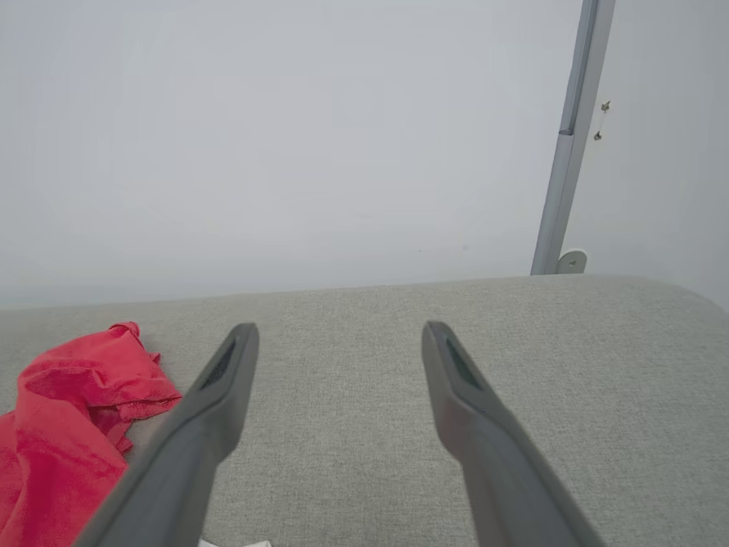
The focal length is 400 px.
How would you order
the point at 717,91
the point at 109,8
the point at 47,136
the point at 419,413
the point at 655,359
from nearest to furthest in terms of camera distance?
the point at 419,413 → the point at 655,359 → the point at 109,8 → the point at 47,136 → the point at 717,91

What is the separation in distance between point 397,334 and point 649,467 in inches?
7.88

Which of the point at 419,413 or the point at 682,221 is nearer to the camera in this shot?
the point at 419,413

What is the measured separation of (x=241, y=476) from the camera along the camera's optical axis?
0.896 feet

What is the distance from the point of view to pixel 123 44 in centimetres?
43.1

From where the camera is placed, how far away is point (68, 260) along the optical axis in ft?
1.911

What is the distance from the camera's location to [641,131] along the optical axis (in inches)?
23.30

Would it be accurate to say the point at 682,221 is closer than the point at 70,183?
No

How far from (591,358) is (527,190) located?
28.2 centimetres

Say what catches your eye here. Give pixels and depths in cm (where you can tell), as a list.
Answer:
- grey post [573, 117]
- garment [54, 461]: 23.4 cm
- wall [136, 134]: 48.7 cm

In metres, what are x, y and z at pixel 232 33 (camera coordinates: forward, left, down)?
(0.435, 0.146, -0.268)

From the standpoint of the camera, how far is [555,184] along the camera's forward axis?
60.9 cm

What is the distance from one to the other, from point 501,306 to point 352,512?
0.802ft

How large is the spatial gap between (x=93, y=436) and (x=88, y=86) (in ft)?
1.373

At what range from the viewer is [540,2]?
1.445 ft

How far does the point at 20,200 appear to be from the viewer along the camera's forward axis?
524 millimetres

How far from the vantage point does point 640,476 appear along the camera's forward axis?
0.266m

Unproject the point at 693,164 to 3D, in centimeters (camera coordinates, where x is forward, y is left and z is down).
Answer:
(62.2, -48.4, -16.1)
